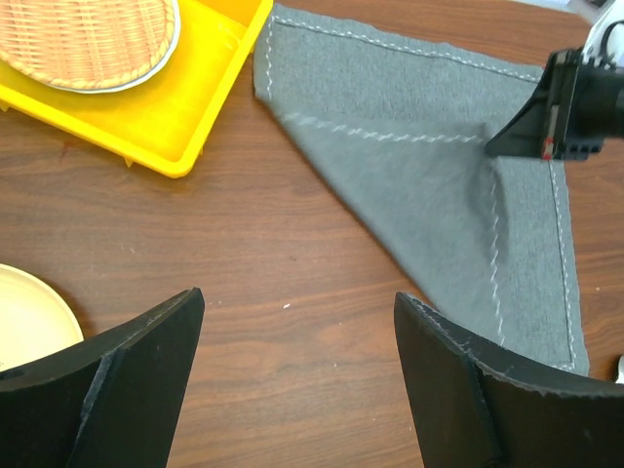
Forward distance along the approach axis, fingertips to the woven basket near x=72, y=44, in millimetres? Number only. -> 316
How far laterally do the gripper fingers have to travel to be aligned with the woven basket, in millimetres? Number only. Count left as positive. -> +236
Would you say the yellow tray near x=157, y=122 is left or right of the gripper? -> left
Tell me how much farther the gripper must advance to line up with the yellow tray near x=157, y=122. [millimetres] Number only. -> 296
